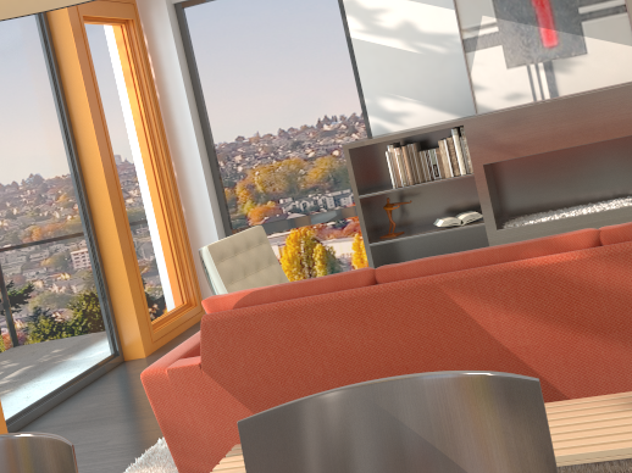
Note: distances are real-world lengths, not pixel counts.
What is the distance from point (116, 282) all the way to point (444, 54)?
303 centimetres

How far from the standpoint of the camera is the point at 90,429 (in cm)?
600

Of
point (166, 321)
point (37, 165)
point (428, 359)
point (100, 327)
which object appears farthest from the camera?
point (166, 321)

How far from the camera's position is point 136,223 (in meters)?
8.20

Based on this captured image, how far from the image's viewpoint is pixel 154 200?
859 centimetres

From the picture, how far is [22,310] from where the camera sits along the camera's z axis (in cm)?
666

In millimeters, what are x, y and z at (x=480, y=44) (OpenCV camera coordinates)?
(1215, -1422, 7947)

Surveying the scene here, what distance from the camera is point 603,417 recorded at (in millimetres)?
3266

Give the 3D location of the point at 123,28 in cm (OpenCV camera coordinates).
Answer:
(-154, -167, 855)

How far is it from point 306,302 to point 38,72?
4.25 metres

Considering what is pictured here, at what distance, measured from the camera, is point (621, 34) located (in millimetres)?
7669

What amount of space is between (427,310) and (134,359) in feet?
14.6

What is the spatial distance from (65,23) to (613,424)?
543cm

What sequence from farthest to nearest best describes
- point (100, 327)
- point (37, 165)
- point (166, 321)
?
point (166, 321)
point (100, 327)
point (37, 165)

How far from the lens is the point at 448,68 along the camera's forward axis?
831cm

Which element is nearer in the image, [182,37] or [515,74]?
[515,74]

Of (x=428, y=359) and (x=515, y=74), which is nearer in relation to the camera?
(x=428, y=359)

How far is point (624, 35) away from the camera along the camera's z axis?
7667mm

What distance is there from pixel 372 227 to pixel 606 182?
1752mm

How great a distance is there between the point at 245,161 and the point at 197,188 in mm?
460

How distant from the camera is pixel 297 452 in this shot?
1.76m

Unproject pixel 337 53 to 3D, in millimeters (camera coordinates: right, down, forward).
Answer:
(172, -1470, 8584)

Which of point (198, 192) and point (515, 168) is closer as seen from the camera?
point (515, 168)
